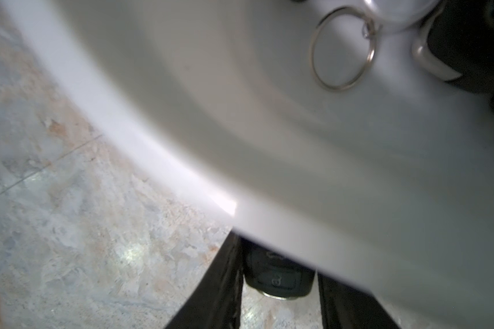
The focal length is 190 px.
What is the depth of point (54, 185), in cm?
10.0
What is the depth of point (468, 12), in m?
0.065
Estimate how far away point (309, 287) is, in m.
0.083
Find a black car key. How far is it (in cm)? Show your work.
Position in the image: (273, 274)
Endpoints: (243, 262), (309, 291)
Span in pixels = √((309 - 243)² + (291 - 262)²) = 72 px
Physical span ≈ 3.0 cm
Distance from the camera = focal length × physical span / span in pixels = 190 × 3.0 / 72 = 7.9 cm
